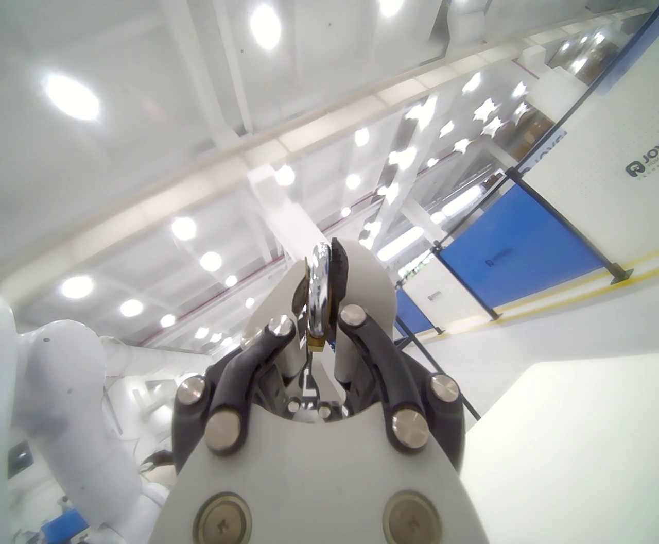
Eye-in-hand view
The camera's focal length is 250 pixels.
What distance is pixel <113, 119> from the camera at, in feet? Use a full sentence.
Looking through the camera, pixel <113, 119> is about 8.1 feet away.
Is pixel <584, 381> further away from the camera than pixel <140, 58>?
No
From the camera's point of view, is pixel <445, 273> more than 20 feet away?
No
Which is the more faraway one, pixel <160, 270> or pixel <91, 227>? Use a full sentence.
Of pixel <160, 270> and pixel <91, 227>, the one farther from the camera is pixel <160, 270>.
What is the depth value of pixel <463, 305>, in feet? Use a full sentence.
Pixel <463, 305> sits 10.6 feet from the camera.
